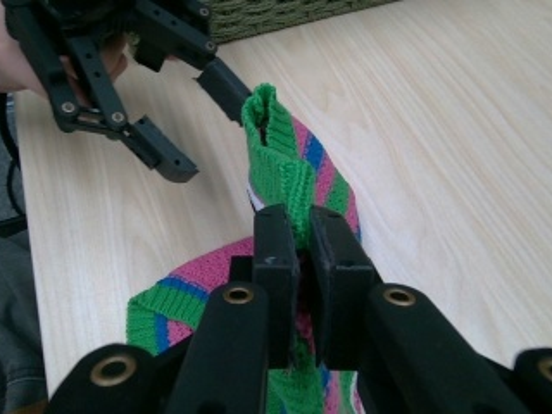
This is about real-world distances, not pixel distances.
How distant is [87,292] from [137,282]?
0.103 ft

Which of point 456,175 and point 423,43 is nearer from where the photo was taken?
point 456,175

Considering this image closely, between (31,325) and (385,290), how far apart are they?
332 mm

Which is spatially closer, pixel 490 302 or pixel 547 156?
pixel 490 302

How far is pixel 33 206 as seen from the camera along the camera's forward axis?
0.257 m

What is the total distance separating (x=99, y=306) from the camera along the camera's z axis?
227 mm

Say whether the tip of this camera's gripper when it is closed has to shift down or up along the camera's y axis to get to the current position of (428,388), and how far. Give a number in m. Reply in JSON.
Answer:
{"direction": "down", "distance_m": 0.017}

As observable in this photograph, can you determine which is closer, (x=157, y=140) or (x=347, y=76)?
(x=157, y=140)

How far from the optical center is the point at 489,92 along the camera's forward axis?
32.1 cm

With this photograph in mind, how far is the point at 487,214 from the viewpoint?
26.7 cm

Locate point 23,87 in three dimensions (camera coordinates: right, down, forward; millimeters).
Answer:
(-146, -69, 208)

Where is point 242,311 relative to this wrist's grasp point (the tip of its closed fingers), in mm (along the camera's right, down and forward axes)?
(-9, 12, -47)

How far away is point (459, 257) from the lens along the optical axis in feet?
0.824

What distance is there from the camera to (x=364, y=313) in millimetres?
71

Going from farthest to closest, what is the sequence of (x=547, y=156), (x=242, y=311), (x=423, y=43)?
(x=423, y=43), (x=547, y=156), (x=242, y=311)

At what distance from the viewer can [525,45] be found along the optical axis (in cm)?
35.0

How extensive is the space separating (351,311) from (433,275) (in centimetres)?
19.1

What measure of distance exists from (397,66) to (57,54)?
0.268 metres

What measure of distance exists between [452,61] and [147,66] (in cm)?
26.2

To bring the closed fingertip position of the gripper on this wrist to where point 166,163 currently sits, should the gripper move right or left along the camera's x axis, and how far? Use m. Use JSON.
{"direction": "left", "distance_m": 0.060}

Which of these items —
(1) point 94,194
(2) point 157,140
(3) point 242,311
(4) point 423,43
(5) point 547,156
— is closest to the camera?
(3) point 242,311

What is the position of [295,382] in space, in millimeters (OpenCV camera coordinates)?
(5, 45, 96)

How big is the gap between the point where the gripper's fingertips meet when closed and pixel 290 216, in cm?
0.5

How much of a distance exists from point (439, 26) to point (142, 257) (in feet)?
1.107

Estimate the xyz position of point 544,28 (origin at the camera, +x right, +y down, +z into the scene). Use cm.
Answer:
(25.1, -16.8, 36.2)

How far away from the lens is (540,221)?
0.266 meters

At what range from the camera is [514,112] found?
1.024 feet
